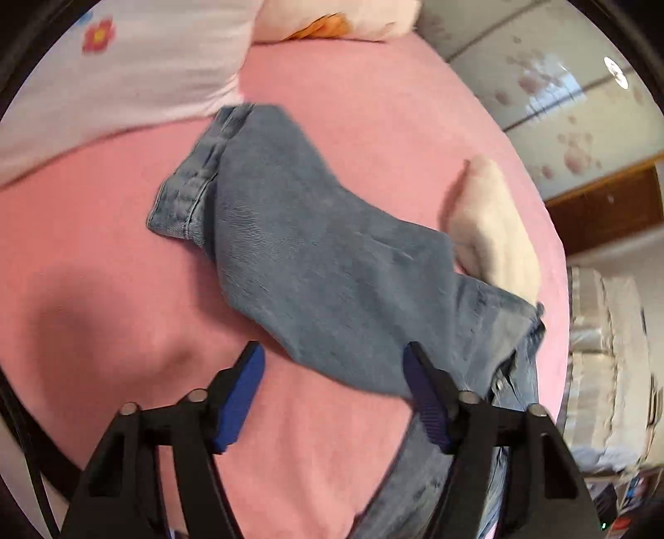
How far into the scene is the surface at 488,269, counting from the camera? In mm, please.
~334 mm
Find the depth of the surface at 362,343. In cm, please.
~21.9 cm
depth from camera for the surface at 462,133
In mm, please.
~559 mm
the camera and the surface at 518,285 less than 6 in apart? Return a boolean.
false
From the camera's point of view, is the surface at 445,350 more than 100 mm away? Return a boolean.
true
